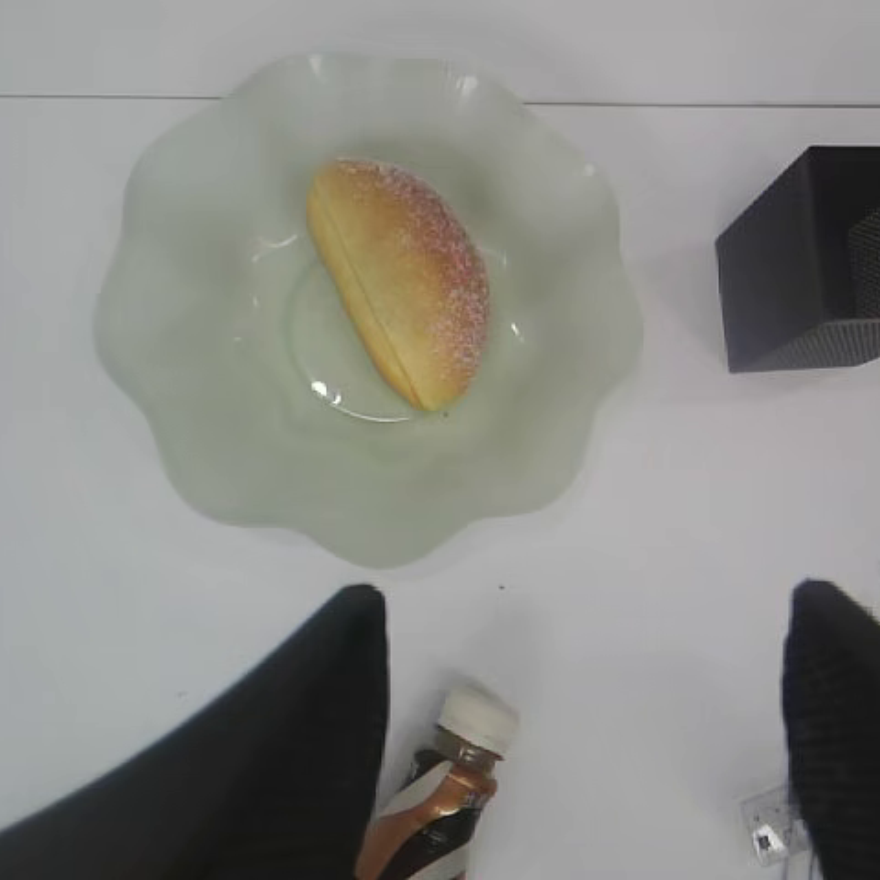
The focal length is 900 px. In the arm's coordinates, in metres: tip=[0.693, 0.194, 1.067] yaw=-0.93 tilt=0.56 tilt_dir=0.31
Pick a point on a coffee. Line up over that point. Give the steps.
Coffee: pixel (442, 807)
Spot straight below the gripper: (446, 583)
Offset right in the picture ≈ -0.001 m
Offset up in the picture ≈ -0.085 m
Picture right, in the arm's axes = (cos(yaw), sin(yaw)) = (cos(-0.93), sin(-0.93)) = (0.598, -0.802)
Picture up, in the arm's axes = (-sin(yaw), cos(yaw)) = (0.802, 0.598)
Move = offset right × picture right + offset up × picture up = -0.001 × (0.598, -0.802) + (-0.085) × (0.802, 0.598) = (-0.069, -0.050) m
New position = tip + move = (0.693, 0.194) + (-0.069, -0.050) = (0.624, 0.144) m
Distance to move = √((-0.069)² + (-0.050)²) = 0.085 m
Lined up already (within 0.02 m)? 0.085 ≥ 0.02, so no
